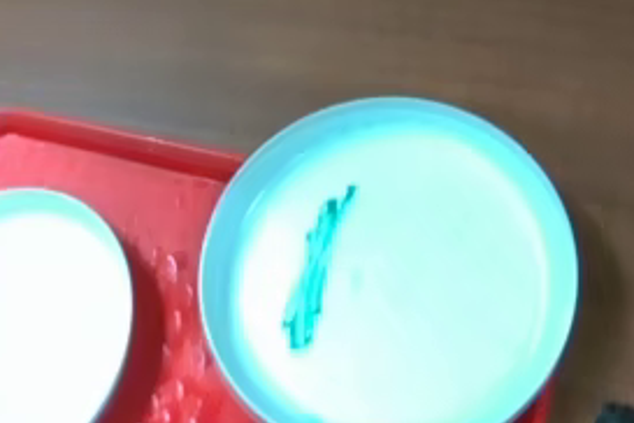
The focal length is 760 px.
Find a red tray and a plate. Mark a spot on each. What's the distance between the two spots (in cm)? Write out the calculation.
Red tray: at (149, 182), depth ≈ 47.7 cm
Plate: at (386, 266), depth ≈ 39.1 cm
Gap across the image ≈ 13.7 cm
Depth gap = 47.7 - 39.1 = 8.6 cm
Distance = √(gap across the image² + depth gap²) = √(13.7² + 8.6²) = 16.2 cm
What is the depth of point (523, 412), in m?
0.34
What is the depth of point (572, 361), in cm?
35.4
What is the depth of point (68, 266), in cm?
45.8
